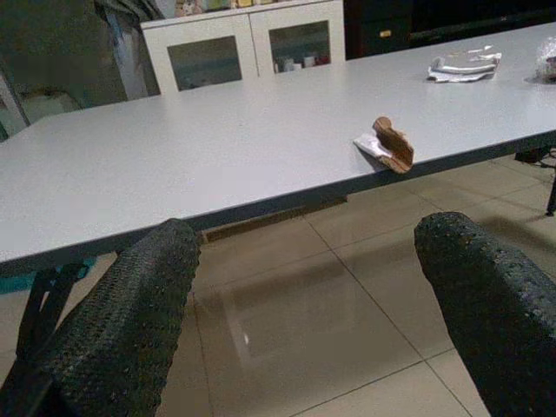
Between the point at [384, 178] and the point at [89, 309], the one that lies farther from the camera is the point at [384, 178].
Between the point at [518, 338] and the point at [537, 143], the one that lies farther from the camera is the point at [537, 143].
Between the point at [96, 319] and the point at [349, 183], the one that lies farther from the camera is the point at [349, 183].
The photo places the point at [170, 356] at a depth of 0.079m.
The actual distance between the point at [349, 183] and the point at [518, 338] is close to 0.283m.
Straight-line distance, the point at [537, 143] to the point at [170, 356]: 0.433m.
